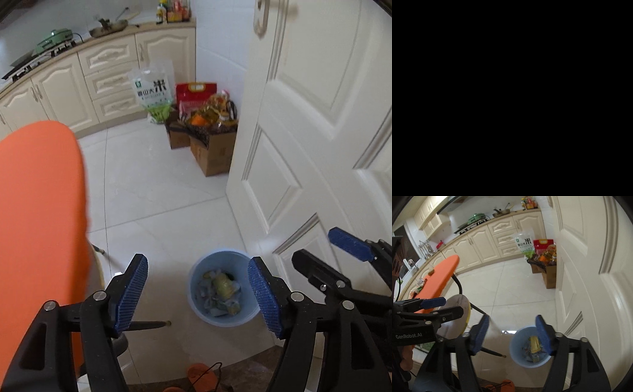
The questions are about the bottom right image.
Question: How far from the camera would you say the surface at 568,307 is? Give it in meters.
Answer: Around 0.376 meters.

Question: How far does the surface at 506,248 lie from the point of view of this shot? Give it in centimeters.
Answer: Around 141.3 centimeters.

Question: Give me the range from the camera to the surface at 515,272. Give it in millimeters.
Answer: Around 1316 millimeters.

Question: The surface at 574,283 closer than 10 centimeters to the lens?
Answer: Nope.

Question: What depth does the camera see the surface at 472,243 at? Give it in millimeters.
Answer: Around 1365 millimeters.

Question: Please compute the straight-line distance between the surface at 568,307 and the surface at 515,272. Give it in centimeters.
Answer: Around 103.0 centimeters.

